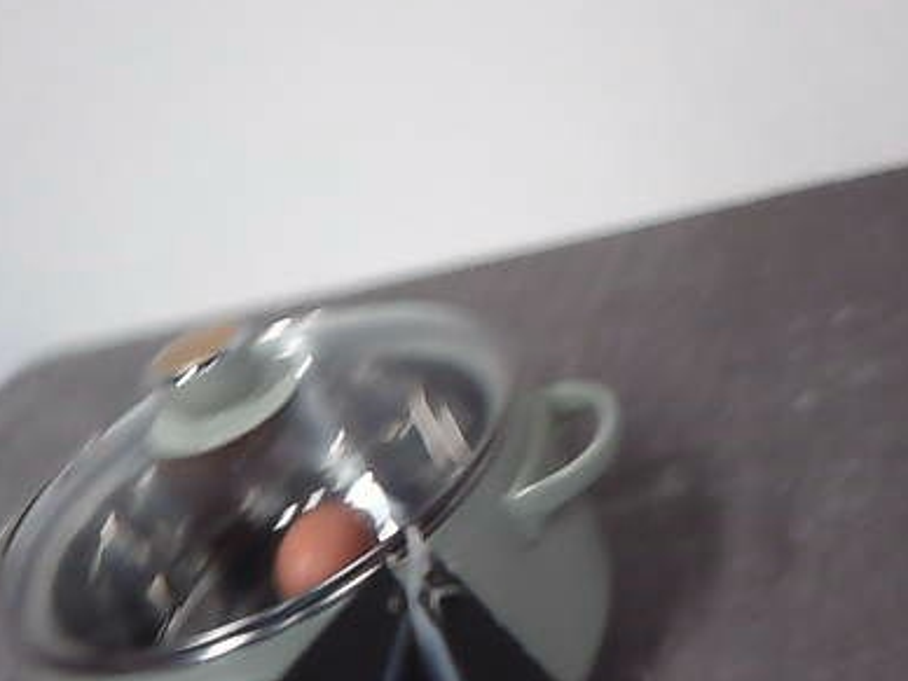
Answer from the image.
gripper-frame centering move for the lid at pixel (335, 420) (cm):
left 3.8, down 13.6
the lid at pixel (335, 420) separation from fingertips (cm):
39.5
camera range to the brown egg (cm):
46.9
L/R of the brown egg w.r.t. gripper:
left
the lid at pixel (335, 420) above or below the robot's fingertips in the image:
above
